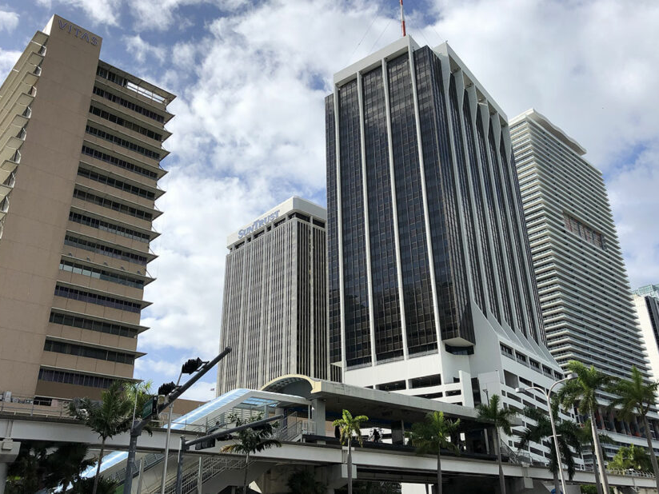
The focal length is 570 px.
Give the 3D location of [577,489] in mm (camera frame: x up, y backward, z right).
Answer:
(-28612, -66376, 29174)

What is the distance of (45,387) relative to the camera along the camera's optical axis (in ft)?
221

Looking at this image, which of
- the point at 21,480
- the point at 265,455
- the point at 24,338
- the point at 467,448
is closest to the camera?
the point at 21,480

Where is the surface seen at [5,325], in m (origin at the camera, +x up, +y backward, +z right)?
(-9.12, -65.76, -37.44)

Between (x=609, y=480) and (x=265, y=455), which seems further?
(x=609, y=480)

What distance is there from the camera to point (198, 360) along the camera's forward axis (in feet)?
66.0

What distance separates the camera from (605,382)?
53185 mm

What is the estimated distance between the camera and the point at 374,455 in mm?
49529

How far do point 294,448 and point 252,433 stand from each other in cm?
616

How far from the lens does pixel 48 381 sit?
2684 inches

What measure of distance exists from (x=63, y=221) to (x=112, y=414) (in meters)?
49.0

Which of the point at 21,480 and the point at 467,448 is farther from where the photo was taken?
the point at 467,448

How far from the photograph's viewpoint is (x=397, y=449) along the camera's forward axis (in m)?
52.6

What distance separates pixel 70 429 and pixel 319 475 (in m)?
21.5

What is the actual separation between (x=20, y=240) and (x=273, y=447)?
155 feet

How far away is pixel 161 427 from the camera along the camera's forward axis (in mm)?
37408

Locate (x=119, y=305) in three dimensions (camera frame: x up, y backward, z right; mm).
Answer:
(-8163, -78688, -29124)

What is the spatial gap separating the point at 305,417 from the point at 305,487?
500 inches

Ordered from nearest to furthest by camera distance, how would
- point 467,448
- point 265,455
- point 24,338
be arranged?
point 265,455
point 24,338
point 467,448

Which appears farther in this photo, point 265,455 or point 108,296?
point 108,296

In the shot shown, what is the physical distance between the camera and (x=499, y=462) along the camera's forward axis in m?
55.7

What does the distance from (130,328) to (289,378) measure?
32.2 metres

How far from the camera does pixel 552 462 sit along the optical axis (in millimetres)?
59331
